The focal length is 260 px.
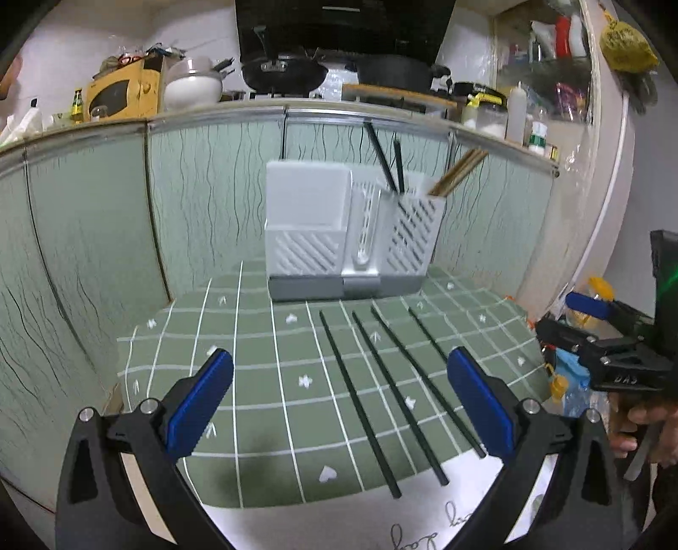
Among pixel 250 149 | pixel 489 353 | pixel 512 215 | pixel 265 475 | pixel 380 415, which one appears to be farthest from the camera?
pixel 512 215

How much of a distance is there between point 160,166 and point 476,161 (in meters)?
0.808

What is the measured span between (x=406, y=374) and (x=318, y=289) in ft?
0.541

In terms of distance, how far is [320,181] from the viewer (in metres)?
0.306

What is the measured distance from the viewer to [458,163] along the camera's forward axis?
0.288 metres

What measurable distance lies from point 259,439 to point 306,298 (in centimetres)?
20.9

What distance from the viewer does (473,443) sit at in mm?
193

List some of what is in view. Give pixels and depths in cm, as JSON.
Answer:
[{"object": "green checked cloth", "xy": [262, 338], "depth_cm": 29.5}, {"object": "wok", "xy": [284, 72], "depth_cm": 63.5}, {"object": "white slotted utensil holder", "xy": [347, 228], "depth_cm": 33.2}]

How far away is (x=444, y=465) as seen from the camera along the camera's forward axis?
0.176m

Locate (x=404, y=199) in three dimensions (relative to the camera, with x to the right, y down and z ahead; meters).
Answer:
(0.084, -0.104, 0.314)

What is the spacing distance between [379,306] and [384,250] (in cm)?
8.2

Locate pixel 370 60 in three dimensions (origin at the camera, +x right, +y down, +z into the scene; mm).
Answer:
(111, -782, 674)

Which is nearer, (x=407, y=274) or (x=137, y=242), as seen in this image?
(x=407, y=274)

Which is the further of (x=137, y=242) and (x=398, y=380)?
(x=137, y=242)

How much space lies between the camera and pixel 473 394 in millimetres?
81

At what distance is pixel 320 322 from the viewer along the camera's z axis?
0.331 metres

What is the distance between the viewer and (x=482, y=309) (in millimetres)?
394

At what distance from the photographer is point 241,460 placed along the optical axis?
16.7 centimetres
